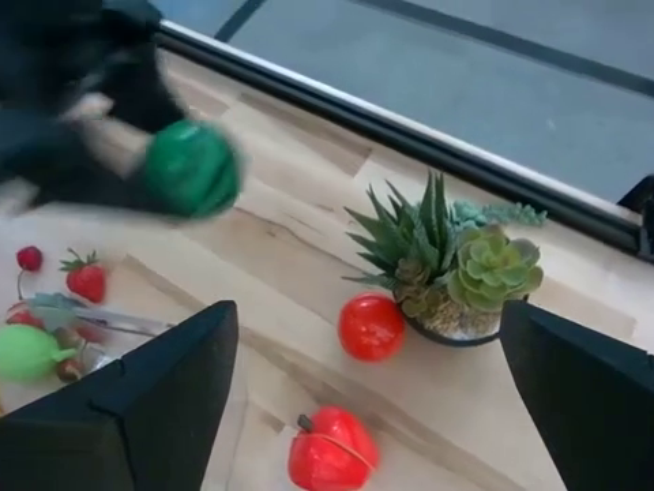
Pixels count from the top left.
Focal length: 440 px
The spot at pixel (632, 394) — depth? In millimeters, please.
65 mm

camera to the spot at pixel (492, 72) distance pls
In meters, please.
1.563 m

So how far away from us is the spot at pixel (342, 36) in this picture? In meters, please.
1.732 m

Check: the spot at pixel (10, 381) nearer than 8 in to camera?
No

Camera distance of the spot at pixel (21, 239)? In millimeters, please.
463 mm

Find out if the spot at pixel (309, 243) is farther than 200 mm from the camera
Yes

